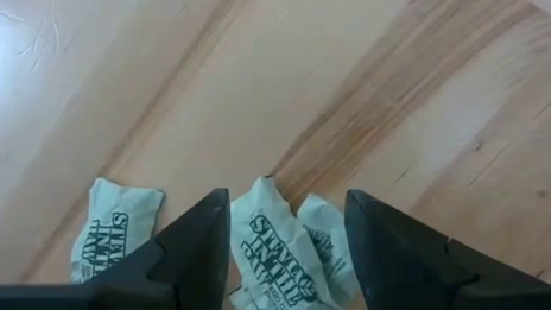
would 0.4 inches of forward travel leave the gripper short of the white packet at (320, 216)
Yes.
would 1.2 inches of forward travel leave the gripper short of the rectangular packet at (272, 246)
No.
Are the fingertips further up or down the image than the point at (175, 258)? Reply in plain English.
In the image, the fingertips appear further up.
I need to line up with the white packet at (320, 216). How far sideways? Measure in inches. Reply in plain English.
The off-center distance of the white packet at (320, 216) from the gripper centerline is 0.5 inches right.
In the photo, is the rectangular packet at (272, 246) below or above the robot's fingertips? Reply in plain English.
The rectangular packet at (272, 246) appears below the robot's fingertips in the photo.
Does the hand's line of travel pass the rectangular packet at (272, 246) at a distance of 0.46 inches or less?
No.
